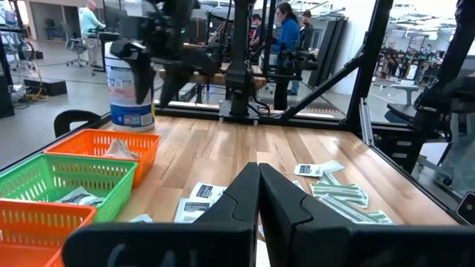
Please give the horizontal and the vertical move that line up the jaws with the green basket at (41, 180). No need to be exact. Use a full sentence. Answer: Relative to where the gripper currently aims, the green basket at (41, 180) lies 308 mm left and 129 mm down.
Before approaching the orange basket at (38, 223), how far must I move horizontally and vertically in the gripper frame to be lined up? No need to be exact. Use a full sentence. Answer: The in-plane displacement from the gripper axis to the orange basket at (38, 223) amounts to 234 mm left and 126 mm down.
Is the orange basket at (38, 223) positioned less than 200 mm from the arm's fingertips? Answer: no
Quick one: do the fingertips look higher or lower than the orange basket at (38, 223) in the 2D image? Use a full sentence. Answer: In the 2D image, the fingertips appear higher than the orange basket at (38, 223).
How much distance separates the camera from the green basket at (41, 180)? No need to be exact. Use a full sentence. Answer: From the viewpoint of this photo, the green basket at (41, 180) is 358 mm away.
